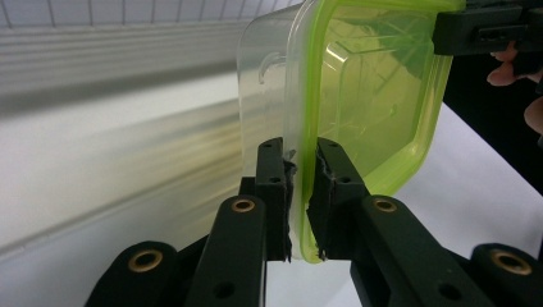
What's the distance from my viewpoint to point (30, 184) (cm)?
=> 14.6 centimetres
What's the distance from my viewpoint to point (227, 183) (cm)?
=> 21.0 centimetres
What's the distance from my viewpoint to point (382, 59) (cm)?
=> 17.1 centimetres
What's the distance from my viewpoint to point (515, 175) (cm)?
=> 40.7 centimetres
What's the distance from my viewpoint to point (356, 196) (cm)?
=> 7.7 centimetres
